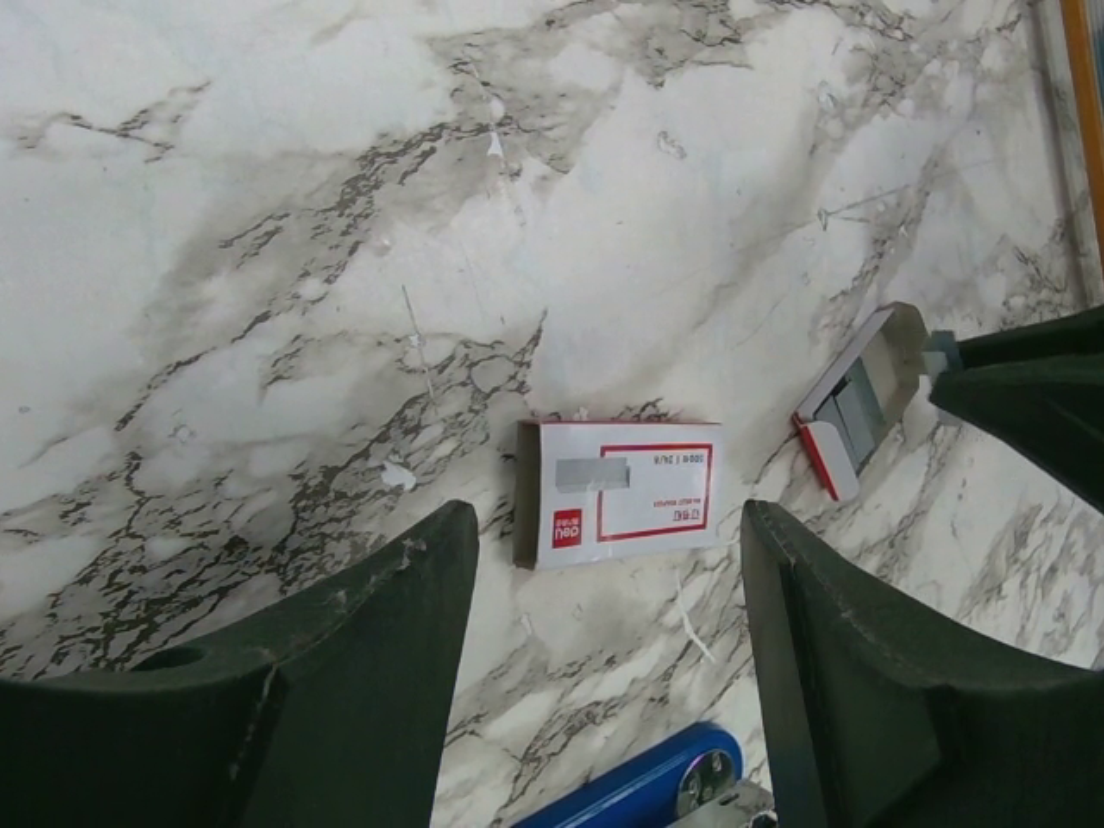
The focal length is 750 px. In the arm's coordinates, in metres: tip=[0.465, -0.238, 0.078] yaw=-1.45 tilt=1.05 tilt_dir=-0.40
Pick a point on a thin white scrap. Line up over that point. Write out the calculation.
Thin white scrap: pixel (689, 630)
Going straight down, the gripper lands at: (473, 492)
Error right in the picture ≈ 0.080 m
Error up in the picture ≈ -0.052 m
Picture right, in the arm's axes = (cos(yaw), sin(yaw)) = (cos(-1.45), sin(-1.45)) = (0.121, -0.993)
Picture up, in the arm's axes = (-sin(yaw), cos(yaw)) = (0.993, 0.121)
Move = error right × picture right + error up × picture up = 0.080 × (0.121, -0.993) + (-0.052) × (0.993, 0.121) = (-0.042, -0.086) m
Target = tip + move = (0.465, -0.238) + (-0.042, -0.086) = (0.423, -0.324) m
Distance to move = √((-0.042)² + (-0.086)²) = 0.096 m
Lined up before the move (within 0.02 m)? 0.096 ≥ 0.02, so no
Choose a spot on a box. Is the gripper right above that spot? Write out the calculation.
Box: pixel (613, 478)
Going straight down, the gripper lands at: (473, 492)
Error right in the picture ≈ 0.037 m
Error up in the picture ≈ 0.003 m
Picture right, in the arm's axes = (cos(yaw), sin(yaw)) = (cos(-1.45), sin(-1.45)) = (0.121, -0.993)
Picture up, in the arm's axes = (-sin(yaw), cos(yaw)) = (0.993, 0.121)
Move = error right × picture right + error up × picture up = 0.037 × (0.121, -0.993) + 0.003 × (0.993, 0.121) = (0.007, -0.036) m
Target = tip + move = (0.465, -0.238) + (0.007, -0.036) = (0.472, -0.274) m
Distance to move = √(0.007² + (-0.036)²) = 0.037 m
Lined up (within 0.02 m)? 0.037 ≥ 0.02, so no
